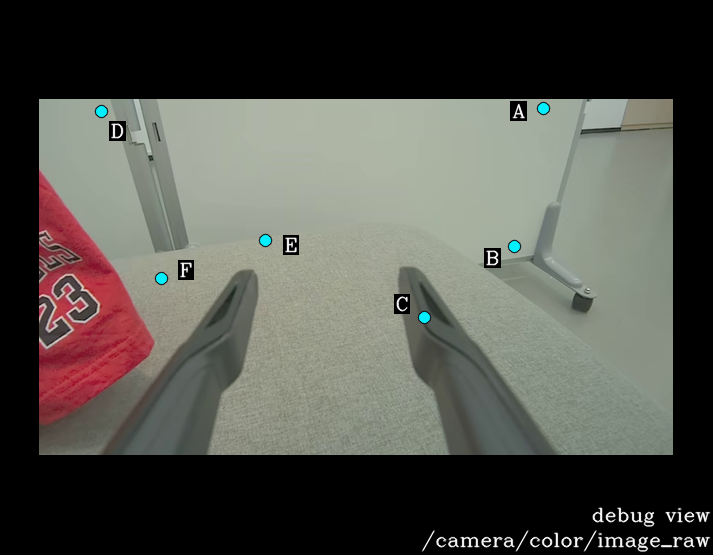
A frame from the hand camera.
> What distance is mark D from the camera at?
~58.0 centimeters.
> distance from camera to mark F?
~39.0 centimeters.
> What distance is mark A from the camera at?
~86.7 centimeters.
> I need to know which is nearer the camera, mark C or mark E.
Mark C.
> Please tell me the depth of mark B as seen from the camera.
~107.0 centimeters.
